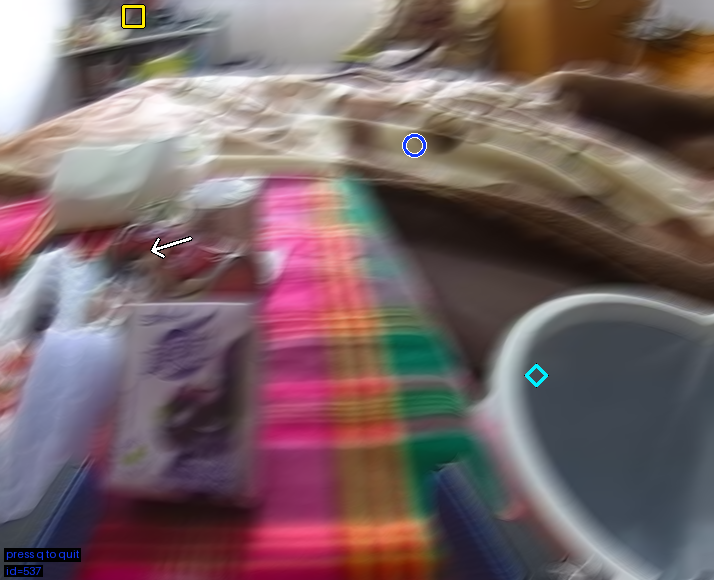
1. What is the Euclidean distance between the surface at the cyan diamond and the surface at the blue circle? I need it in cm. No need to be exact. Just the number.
55
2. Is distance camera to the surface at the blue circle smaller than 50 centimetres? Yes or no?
no
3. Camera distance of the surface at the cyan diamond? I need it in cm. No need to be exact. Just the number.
28
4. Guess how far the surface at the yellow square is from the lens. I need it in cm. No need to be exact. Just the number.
220
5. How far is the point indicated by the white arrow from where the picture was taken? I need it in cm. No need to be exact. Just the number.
25
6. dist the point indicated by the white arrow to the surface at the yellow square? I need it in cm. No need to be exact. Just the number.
262
